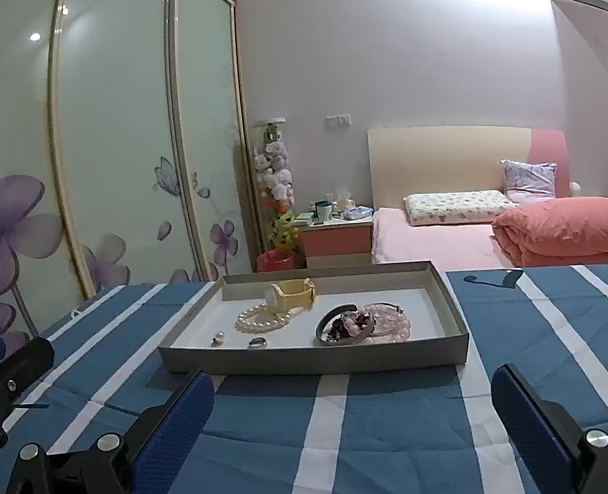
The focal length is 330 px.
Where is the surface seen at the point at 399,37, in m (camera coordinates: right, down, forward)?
(0.605, -1.490, 1.949)

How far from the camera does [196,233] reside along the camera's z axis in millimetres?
1719

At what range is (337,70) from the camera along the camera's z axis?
6.957 ft

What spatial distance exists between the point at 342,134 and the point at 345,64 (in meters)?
0.524

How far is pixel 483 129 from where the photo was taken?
1.946 metres

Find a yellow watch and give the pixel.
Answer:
(292,294)

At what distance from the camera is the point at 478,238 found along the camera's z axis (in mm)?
1496

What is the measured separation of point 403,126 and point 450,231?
0.911 meters

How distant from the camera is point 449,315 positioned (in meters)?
0.346

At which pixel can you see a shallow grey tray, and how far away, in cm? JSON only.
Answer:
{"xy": [311, 359], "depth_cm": 30.2}

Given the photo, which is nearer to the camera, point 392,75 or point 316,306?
point 316,306

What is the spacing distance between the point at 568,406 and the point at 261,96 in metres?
2.495

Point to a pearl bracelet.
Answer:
(263,322)

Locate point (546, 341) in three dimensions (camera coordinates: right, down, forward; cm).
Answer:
(25.5, 9.8, 27.7)

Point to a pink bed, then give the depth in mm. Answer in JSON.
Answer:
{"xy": [517, 231], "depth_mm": 1182}

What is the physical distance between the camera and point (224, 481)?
19.8 centimetres

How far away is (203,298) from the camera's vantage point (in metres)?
0.460

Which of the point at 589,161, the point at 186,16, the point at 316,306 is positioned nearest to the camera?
the point at 316,306

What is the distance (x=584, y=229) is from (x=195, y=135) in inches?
75.26

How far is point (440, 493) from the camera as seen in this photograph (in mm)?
159

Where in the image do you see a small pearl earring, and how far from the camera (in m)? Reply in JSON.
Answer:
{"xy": [217, 338], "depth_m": 0.389}

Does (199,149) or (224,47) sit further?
(224,47)
